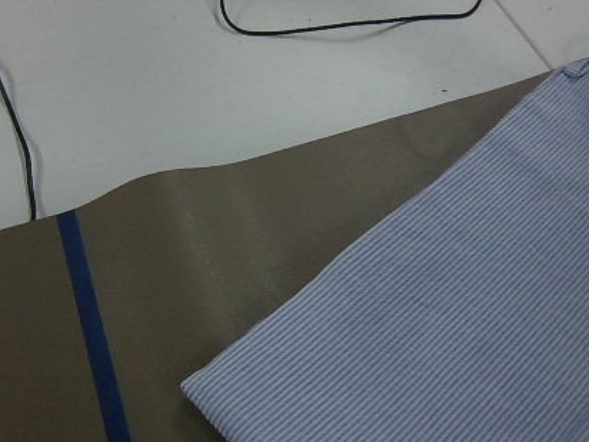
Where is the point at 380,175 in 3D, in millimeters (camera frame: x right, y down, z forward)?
(50, -26, 382)

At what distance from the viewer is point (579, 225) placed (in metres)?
0.36

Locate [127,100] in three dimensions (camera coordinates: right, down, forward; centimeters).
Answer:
(-13.7, -9.9, 54.8)

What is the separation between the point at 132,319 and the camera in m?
0.33

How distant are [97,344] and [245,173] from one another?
122 millimetres

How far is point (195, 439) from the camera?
29.8 centimetres

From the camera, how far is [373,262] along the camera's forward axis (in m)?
0.34

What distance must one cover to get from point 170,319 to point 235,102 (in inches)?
10.44

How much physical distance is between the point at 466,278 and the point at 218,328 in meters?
0.13

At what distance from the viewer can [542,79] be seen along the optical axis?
42.4cm

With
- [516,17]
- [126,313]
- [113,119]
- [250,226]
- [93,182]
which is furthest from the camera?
[516,17]

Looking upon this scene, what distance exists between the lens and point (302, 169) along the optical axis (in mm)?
381

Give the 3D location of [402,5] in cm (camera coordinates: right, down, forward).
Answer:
(10.0, -20.1, 61.8)

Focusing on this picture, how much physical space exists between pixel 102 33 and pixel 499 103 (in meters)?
0.36

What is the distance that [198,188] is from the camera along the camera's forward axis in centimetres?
36.9

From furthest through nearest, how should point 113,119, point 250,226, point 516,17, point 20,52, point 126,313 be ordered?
1. point 516,17
2. point 20,52
3. point 113,119
4. point 250,226
5. point 126,313

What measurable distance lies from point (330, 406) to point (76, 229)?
163 millimetres

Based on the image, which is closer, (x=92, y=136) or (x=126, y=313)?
(x=126, y=313)

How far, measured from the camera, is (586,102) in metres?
0.40

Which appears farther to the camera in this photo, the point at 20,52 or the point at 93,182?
the point at 20,52

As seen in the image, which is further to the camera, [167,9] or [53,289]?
[167,9]

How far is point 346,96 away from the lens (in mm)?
557

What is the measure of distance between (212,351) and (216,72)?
31.2 centimetres
